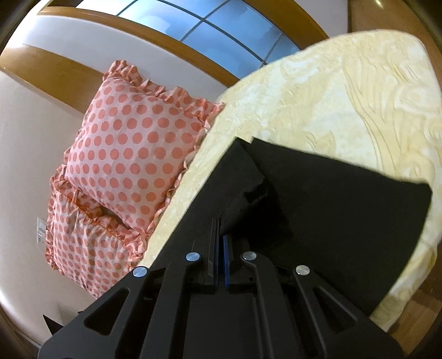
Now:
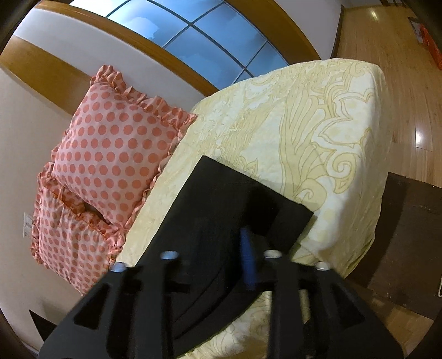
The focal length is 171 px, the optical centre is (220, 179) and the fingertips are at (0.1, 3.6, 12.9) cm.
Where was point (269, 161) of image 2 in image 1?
[351, 133]
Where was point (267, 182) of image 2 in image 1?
[356, 159]
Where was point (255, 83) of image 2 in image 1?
[294, 59]
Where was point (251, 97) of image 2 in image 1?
[293, 72]
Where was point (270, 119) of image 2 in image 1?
[330, 89]
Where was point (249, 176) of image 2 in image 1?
[324, 156]
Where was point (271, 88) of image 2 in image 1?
[316, 61]
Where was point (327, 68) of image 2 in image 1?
[375, 38]
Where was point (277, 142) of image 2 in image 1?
[351, 110]
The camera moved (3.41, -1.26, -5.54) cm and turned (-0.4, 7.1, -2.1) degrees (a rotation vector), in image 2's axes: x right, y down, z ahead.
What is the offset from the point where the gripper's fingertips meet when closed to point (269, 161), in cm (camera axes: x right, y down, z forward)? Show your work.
Same point in image 1: (351, 133)
Lens distortion: too large to triangulate
Estimated depth ~ 15.6 cm
Right of the camera = (x - centre x) * depth / focal length = (269 - 220) * 15.6 / 171 = 4.5 cm
Down from the camera = (y - centre y) * depth / focal length = (161 - 179) * 15.6 / 171 = -1.6 cm
Offset = (right, down, depth) - fingertips = (4.5, -1.6, 15.6) - (0.1, 3.6, 12.9) = (4.4, -5.2, 2.7) cm
Between the fingers? no
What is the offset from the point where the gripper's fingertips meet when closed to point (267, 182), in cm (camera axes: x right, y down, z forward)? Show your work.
Same point in image 1: (356, 159)
Lens distortion: too large to triangulate
Estimated depth ~ 14.8 cm
Right of the camera = (x - centre x) * depth / focal length = (267 - 220) * 14.8 / 171 = 4.1 cm
Down from the camera = (y - centre y) * depth / focal length = (182 - 179) * 14.8 / 171 = 0.3 cm
Offset = (right, down, depth) - fingertips = (4.1, 0.3, 14.8) - (0.1, 3.6, 12.9) = (4.0, -3.3, 1.9) cm
Between the fingers? no
